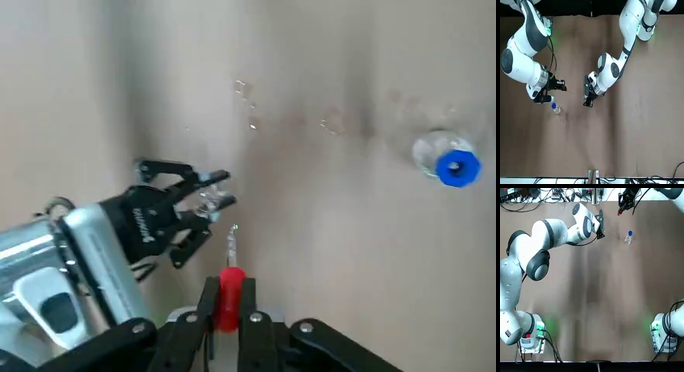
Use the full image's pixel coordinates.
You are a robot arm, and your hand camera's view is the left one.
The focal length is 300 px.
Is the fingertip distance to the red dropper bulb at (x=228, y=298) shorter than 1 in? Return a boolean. true
